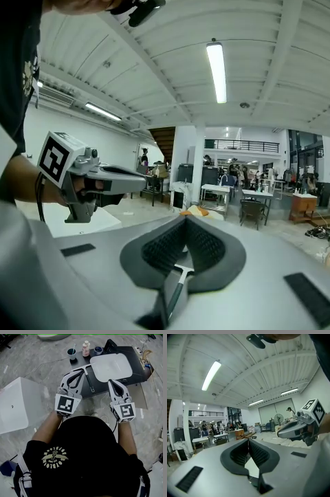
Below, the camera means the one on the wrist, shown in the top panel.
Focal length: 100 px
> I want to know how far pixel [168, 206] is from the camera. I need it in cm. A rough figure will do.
The depth is 306 cm.
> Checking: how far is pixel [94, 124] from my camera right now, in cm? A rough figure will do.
It's 373 cm away.
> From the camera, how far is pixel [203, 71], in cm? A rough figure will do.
It's 132 cm away.
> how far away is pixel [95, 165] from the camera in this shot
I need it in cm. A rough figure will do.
It's 20 cm away.
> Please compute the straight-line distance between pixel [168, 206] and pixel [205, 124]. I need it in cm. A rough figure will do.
Roughly 272 cm.
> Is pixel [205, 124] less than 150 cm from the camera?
no
